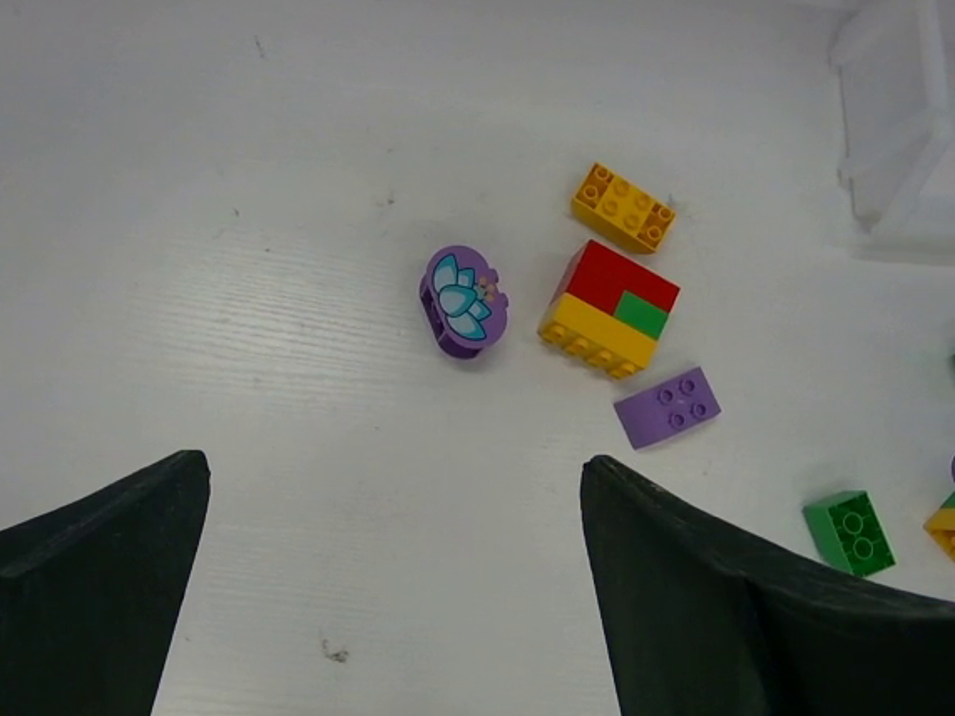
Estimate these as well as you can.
Input: After mirroring the image left-to-right, which would appear higher, the purple brick near column 668, row 405 or the yellow brick near column 623, row 206?
1) the purple brick
2) the yellow brick
Output: 2
Input: In an unaltered print of this photo, which half, left or right, should you tell a friend to check for the yellow brick near column 623, row 206?
1) left
2) right
Output: 2
